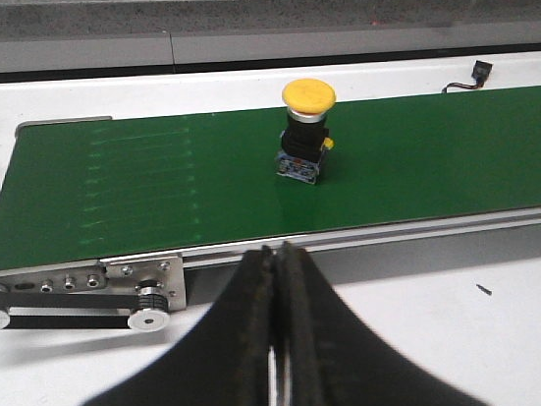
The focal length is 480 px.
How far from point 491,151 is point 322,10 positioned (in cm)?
26.8

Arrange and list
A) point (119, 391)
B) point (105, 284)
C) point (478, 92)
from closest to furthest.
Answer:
point (119, 391)
point (105, 284)
point (478, 92)

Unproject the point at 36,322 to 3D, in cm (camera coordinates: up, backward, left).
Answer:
(-7.7, -32.2, 15.1)

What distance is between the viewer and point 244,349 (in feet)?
0.244

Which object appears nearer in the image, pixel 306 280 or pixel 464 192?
pixel 306 280

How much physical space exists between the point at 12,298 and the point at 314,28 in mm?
438

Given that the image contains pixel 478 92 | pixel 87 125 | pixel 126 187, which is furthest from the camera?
pixel 478 92

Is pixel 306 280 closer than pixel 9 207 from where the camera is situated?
Yes

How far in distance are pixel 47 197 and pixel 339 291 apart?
23.4 cm

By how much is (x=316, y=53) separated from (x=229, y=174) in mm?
309

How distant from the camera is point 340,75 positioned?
0.603m

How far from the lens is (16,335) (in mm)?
357

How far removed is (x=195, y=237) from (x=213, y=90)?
283mm

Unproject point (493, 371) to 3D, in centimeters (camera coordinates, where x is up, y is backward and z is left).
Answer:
(-11.9, -35.4, -15.9)

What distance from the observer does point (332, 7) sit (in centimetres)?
55.5

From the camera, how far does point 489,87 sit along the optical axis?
23.59 inches

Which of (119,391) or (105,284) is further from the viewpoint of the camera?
(105,284)

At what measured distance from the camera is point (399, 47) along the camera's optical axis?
63.3 centimetres

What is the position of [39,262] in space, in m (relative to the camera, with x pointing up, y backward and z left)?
(-0.038, -0.316, 0.148)

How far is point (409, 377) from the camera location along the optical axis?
0.220 feet

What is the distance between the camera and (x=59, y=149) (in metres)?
0.388

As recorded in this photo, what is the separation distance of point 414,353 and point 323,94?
0.653 ft

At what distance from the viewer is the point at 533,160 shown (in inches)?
15.78
